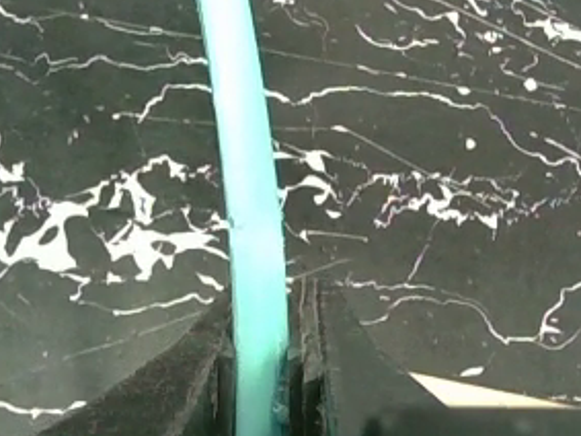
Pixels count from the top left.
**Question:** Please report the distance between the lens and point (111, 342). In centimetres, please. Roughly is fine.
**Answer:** 30 cm.

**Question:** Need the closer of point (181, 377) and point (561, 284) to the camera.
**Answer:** Point (181, 377).

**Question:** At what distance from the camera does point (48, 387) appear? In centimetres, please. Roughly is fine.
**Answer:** 29 cm.

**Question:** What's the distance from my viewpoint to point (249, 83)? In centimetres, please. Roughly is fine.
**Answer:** 12 cm.

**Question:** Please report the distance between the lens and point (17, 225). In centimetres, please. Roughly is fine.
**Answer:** 31 cm.

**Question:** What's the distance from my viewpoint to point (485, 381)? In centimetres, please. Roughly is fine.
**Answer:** 33 cm.

